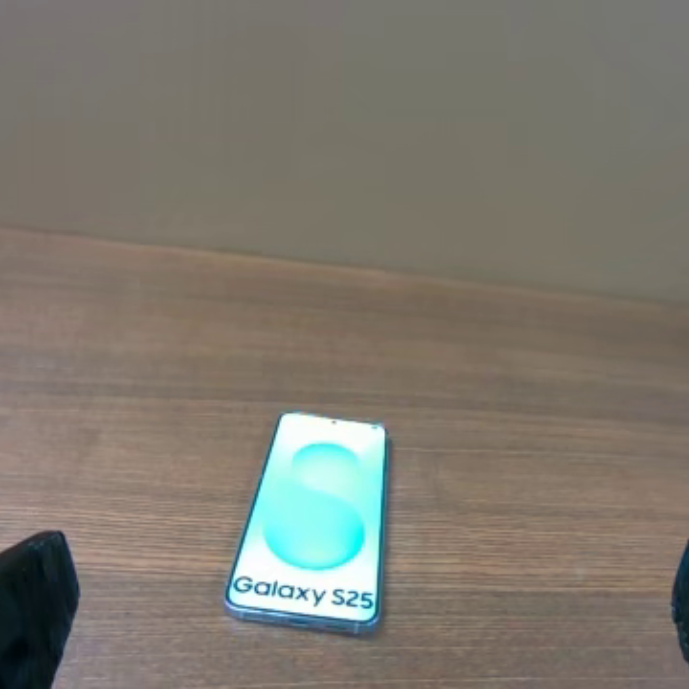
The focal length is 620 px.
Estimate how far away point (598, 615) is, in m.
0.305
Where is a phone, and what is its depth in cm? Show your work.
Pixel: (305, 571)
Edges: (249, 513), (384, 530)
Size in the image = √((384 - 249)² + (530 - 513)²) = 136 px
Real size ≈ 6.9 cm
Distance from the camera = focal length × real size / size in the image = 620 × 6.9 / 136 = 31.5 cm
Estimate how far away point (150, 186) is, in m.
0.570
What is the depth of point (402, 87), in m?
0.547
